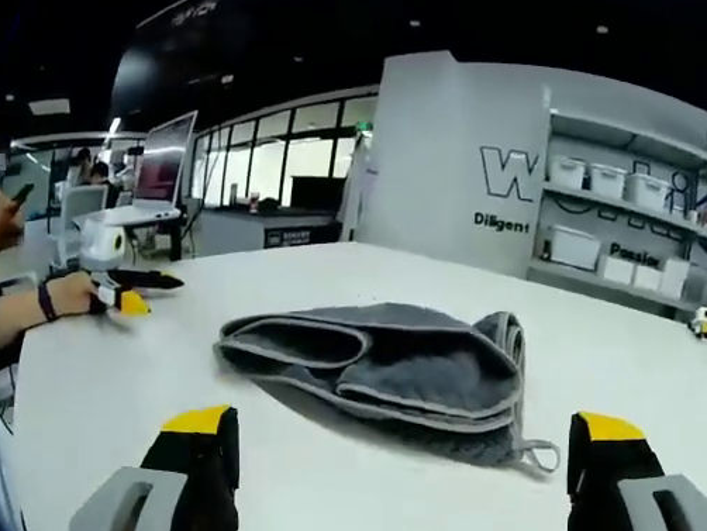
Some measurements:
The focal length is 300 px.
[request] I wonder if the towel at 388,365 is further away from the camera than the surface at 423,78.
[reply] no
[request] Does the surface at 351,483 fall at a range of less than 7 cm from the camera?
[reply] no
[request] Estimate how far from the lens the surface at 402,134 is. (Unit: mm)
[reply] approximately 2670 mm
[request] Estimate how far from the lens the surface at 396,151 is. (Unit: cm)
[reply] approximately 272.9 cm
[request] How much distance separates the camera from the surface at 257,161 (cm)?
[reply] approximately 498.2 cm
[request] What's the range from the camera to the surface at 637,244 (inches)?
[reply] approximately 65.4 in
